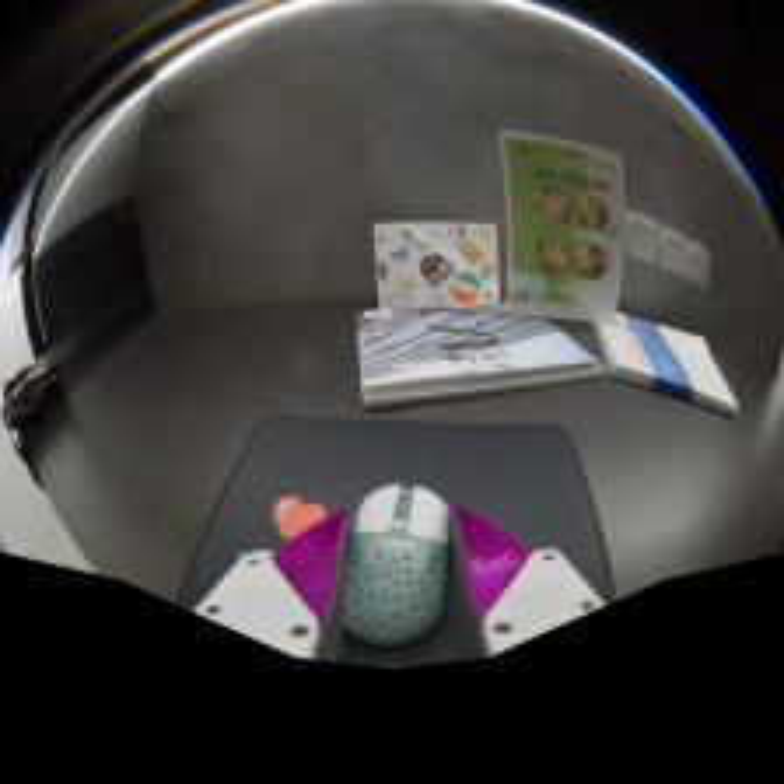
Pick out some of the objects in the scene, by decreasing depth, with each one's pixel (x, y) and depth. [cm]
white book: [407, 355]; 36.1 cm
black mouse pad: [530, 481]; 21.7 cm

